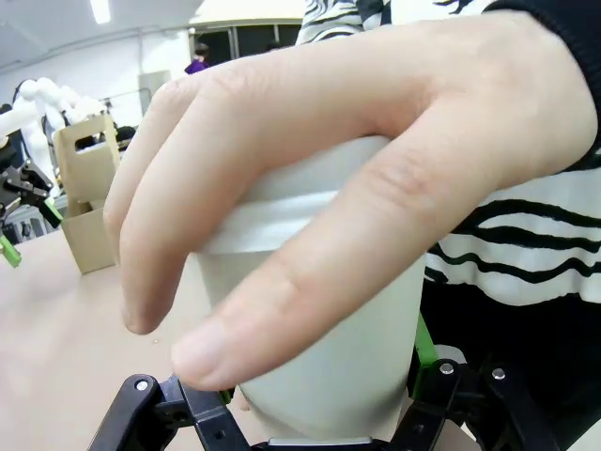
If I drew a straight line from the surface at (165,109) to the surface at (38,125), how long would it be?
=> 2179 millimeters
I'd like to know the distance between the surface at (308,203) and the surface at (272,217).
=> 9 millimeters
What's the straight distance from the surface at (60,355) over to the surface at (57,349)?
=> 14 millimeters
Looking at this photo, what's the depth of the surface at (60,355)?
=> 285 millimeters
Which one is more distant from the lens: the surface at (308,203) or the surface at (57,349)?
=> the surface at (57,349)
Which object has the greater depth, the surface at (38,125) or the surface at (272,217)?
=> the surface at (38,125)
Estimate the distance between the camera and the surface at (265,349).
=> 60 millimeters
